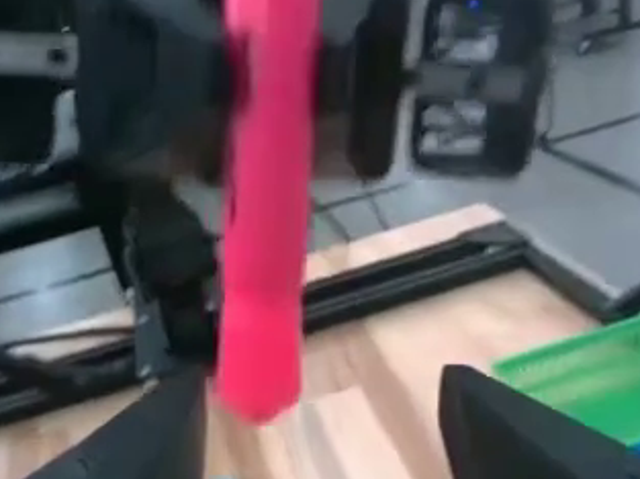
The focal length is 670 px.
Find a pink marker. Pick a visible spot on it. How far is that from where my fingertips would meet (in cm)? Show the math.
Where the fingertips would meet: at (325, 386), depth ≈ 10.9 cm
Pink marker: at (260, 287), depth ≈ 12.3 cm
Ahead = object depth - fingertip depth = 12.3 - 10.9 = 1.4 cm
Right of the fingertips ≈ -1.1 cm
Down from the fingertips ≈ -1.6 cm
Total distance = √(ahead² + right² + down²) = √(1.4² + (-1.1)² + (-1.6)²) = 2.4 cm
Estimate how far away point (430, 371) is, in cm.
60.2
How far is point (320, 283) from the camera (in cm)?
74.8
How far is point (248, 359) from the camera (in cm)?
12.6
